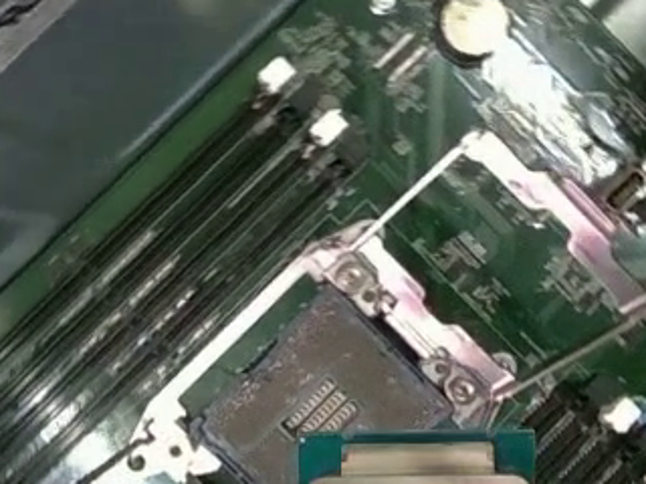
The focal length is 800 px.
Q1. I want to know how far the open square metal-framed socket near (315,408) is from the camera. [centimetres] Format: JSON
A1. {"estimate_cm": 23.6}

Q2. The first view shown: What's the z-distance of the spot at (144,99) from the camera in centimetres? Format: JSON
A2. {"estimate_cm": 20.6}

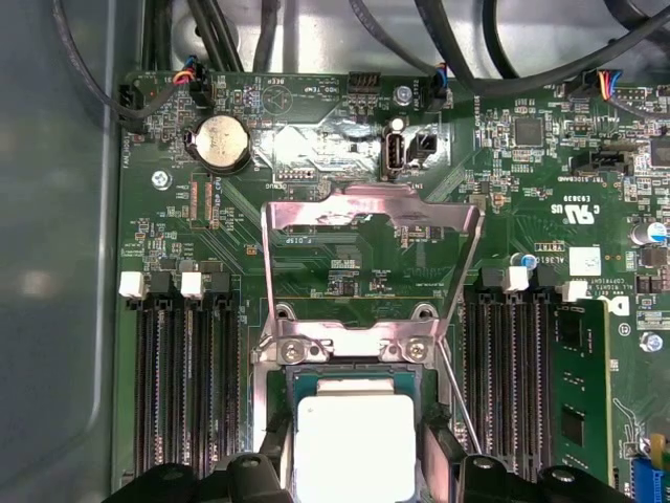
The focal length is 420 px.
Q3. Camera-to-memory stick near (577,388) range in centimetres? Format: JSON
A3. {"estimate_cm": 14.4}

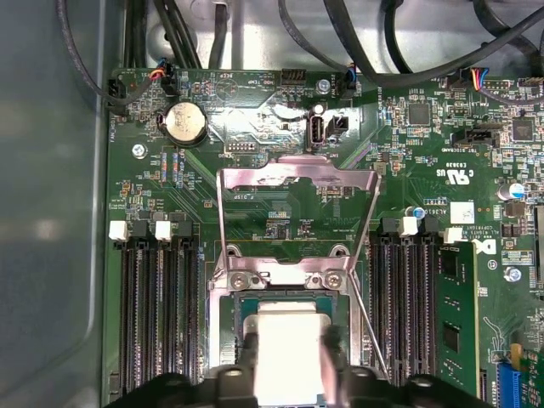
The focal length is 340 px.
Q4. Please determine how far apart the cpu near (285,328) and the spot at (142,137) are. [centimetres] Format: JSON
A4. {"estimate_cm": 11.9}

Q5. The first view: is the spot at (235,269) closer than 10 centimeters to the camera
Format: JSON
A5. {"estimate": false}

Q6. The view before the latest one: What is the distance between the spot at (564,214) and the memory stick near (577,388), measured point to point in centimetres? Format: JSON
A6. {"estimate_cm": 6.9}

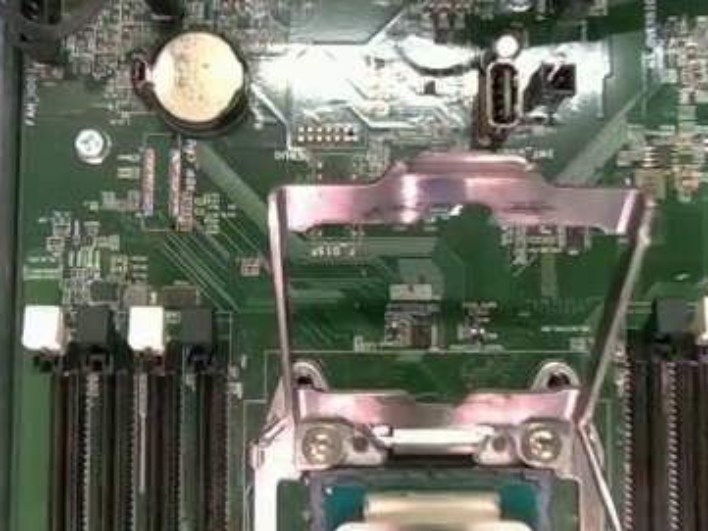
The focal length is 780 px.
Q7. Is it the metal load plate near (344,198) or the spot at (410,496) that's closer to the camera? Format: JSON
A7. {"estimate": "metal load plate near (344,198)"}

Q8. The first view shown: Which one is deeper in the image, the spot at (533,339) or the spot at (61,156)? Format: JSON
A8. {"estimate": "spot at (533,339)"}

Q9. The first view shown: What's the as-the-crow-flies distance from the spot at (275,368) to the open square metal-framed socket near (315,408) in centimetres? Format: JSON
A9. {"estimate_cm": 1.7}

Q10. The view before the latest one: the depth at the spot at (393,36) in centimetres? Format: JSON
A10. {"estimate_cm": 18.6}

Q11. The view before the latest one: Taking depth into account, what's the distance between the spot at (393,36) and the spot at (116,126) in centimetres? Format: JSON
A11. {"estimate_cm": 15.7}

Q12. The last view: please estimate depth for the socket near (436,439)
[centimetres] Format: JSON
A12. {"estimate_cm": 16.4}

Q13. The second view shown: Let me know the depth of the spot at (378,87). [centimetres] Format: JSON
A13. {"estimate_cm": 16.6}

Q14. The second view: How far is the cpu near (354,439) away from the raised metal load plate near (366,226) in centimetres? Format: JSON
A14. {"estimate_cm": 7.8}

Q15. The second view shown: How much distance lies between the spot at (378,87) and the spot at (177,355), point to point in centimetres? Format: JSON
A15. {"estimate_cm": 13.0}

